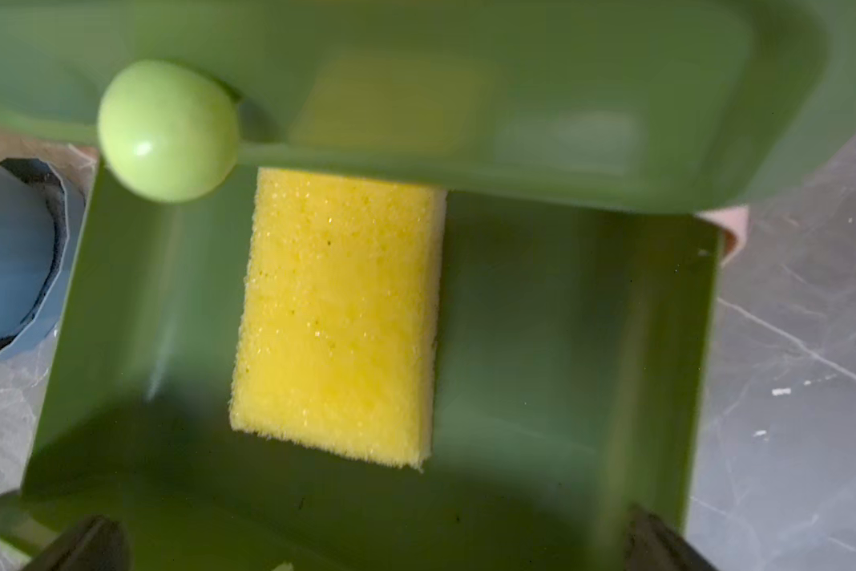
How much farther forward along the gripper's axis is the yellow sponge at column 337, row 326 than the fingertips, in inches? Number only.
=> 3.2
